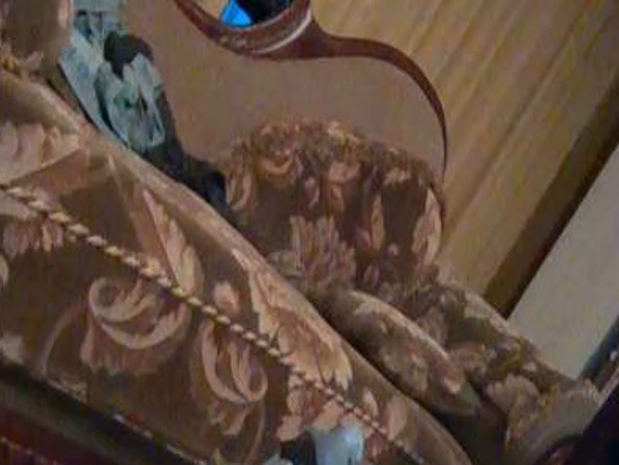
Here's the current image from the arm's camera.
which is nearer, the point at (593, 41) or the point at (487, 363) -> the point at (487, 363)
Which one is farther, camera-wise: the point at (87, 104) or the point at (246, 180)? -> the point at (246, 180)
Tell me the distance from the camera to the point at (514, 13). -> 269 centimeters
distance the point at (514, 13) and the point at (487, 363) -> 177 centimeters
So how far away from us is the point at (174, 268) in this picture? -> 69 centimeters
